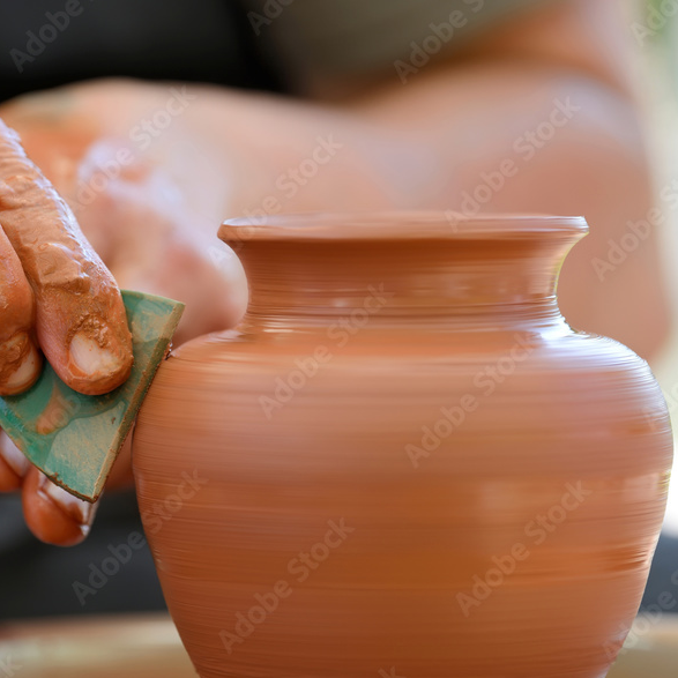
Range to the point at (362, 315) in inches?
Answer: 18.3 in
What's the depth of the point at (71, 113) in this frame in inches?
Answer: 25.9 in
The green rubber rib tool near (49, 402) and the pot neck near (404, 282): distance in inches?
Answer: 3.7 in
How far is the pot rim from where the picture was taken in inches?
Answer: 18.0 in
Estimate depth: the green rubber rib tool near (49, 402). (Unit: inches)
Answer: 19.2 in
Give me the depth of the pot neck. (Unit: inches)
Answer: 18.2 in
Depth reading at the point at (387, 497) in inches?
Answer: 17.4 in
